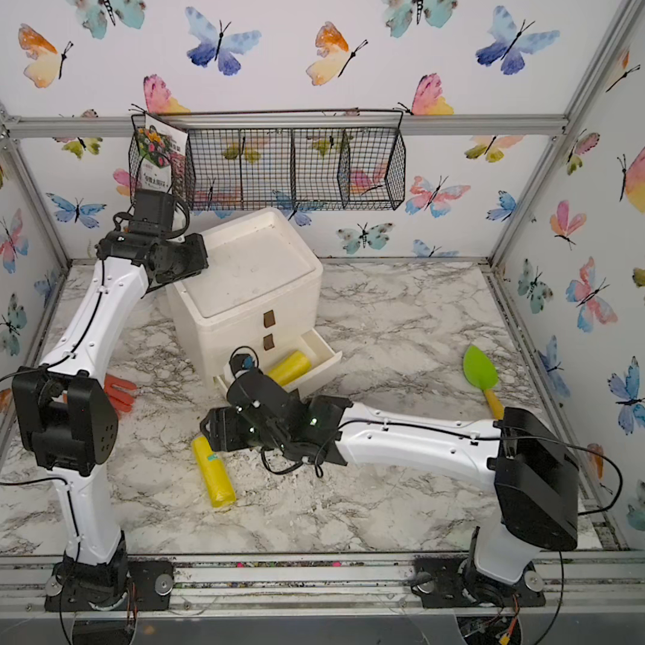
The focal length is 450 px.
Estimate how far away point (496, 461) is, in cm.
44.7
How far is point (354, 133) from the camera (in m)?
0.946
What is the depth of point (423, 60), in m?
0.876
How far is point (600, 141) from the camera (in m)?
0.898
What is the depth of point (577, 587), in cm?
75.4
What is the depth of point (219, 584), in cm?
76.3
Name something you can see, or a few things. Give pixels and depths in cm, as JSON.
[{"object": "white top drawer", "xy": [268, 316], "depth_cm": 85.5}]
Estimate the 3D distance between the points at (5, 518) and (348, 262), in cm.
97.2
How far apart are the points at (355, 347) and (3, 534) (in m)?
0.787
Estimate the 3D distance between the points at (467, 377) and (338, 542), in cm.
46.2
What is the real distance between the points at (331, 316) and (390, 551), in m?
0.519
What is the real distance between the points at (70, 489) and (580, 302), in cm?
100.7
